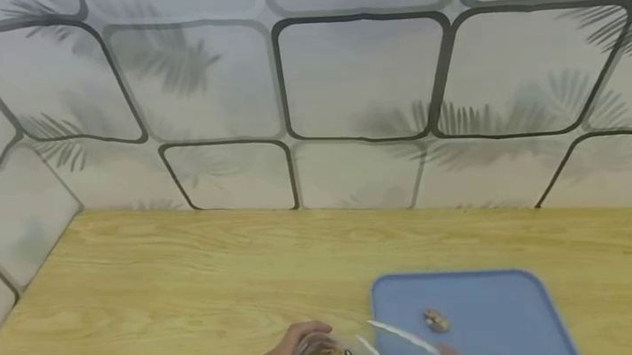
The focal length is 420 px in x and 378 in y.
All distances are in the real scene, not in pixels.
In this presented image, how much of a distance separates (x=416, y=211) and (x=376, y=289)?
0.184m

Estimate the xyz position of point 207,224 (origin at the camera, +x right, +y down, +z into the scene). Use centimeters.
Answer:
(-18.5, 9.0, 72.1)

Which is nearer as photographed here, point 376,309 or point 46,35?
point 46,35

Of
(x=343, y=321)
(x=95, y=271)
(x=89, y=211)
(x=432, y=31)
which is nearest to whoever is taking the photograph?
(x=432, y=31)

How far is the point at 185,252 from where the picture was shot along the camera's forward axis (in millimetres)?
673

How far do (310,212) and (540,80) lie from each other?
0.406 meters

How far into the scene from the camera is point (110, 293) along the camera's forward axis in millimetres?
622

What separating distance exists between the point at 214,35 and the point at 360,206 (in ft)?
1.283

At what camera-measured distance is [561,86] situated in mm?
515

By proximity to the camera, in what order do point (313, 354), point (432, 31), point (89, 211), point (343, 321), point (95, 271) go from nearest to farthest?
1. point (432, 31)
2. point (313, 354)
3. point (343, 321)
4. point (95, 271)
5. point (89, 211)

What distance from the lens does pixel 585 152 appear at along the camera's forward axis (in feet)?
1.987

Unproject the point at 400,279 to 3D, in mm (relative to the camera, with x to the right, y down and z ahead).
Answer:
(121, 162, 612)

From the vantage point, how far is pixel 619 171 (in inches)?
24.73

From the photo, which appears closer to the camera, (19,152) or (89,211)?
(19,152)

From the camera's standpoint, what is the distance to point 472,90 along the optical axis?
1.707 ft

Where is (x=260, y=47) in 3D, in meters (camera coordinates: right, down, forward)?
(-0.062, -0.163, 0.474)

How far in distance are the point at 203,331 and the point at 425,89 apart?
457 millimetres

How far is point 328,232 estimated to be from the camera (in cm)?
69.3

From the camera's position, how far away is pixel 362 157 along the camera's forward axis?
618mm

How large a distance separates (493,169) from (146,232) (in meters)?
0.562

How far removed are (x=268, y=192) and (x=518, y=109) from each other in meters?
0.393

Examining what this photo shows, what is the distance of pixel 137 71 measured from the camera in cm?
50.4

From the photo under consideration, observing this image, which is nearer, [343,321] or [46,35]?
[46,35]
